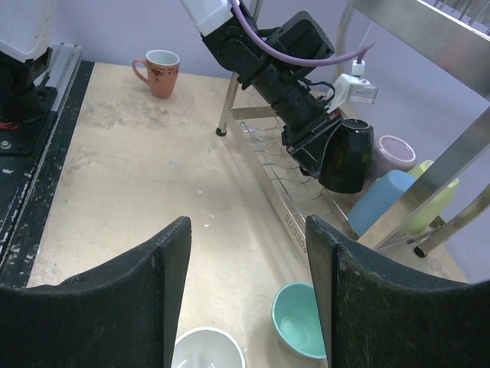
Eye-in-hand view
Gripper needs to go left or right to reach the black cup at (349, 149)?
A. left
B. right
B. right
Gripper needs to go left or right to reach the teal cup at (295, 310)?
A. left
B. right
B. right
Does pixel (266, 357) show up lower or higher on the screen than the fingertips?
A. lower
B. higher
A. lower
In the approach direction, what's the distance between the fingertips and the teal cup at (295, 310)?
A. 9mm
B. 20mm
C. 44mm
C. 44mm
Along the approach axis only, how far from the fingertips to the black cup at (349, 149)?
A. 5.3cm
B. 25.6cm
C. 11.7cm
B. 25.6cm
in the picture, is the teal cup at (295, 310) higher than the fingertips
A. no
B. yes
A. no
